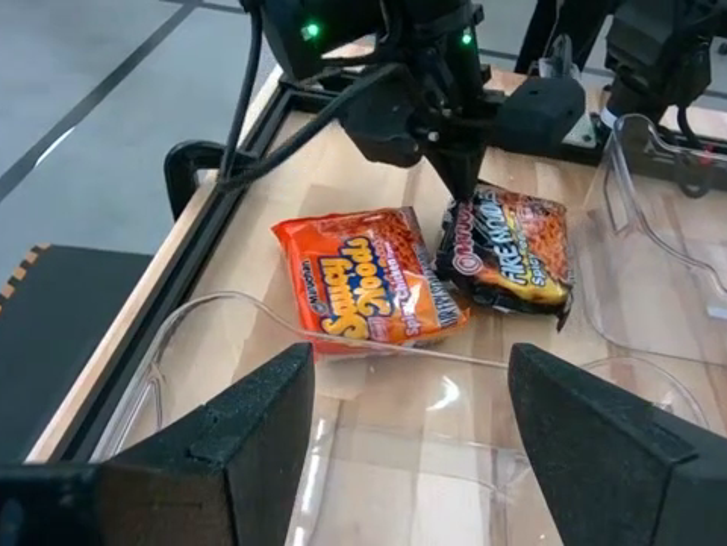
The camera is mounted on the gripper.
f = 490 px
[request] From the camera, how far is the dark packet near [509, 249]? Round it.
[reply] About 0.36 meters.
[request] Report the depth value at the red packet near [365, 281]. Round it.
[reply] About 0.35 meters.
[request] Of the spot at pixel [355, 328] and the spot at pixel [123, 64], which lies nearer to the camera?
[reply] The spot at pixel [355, 328].
